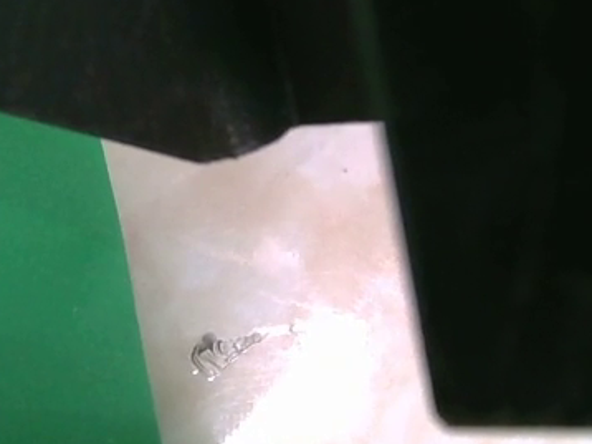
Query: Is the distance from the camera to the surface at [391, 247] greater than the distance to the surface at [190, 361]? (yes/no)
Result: yes
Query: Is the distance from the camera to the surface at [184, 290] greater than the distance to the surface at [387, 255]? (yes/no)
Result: no
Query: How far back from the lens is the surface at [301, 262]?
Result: 117 mm
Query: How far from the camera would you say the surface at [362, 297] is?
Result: 124 mm
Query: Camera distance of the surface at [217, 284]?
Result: 109 mm
